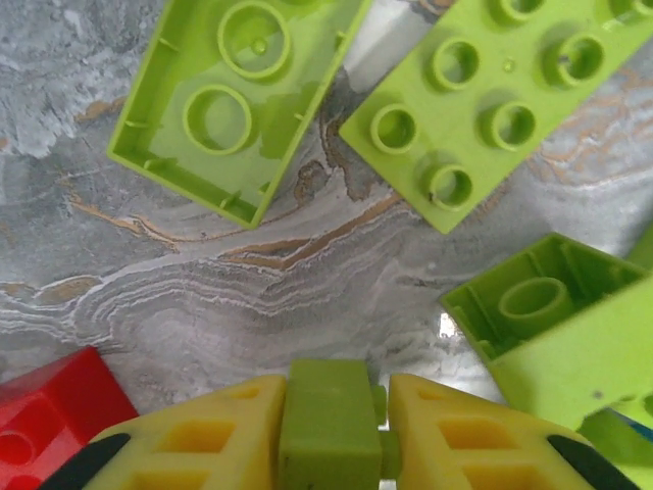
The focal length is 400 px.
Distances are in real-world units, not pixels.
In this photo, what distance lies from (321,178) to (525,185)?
0.154 ft

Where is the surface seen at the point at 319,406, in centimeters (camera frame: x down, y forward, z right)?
(3.3, 8.2, -0.2)

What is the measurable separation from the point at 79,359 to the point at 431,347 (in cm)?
8.6

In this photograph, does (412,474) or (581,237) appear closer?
(412,474)

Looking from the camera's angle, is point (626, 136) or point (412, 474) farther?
point (626, 136)

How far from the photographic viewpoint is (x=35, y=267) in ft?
0.314

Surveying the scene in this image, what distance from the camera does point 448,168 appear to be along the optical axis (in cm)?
7.7

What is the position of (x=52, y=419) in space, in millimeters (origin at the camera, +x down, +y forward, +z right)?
(37, 85, -60)

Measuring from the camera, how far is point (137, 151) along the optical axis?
0.079m

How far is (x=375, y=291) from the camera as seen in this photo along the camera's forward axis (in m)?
0.098

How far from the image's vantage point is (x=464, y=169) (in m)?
0.077

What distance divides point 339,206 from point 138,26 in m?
0.057

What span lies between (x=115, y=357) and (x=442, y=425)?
0.268ft

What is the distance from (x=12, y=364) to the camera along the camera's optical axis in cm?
10.2

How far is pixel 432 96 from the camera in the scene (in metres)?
0.077

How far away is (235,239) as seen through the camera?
0.310ft

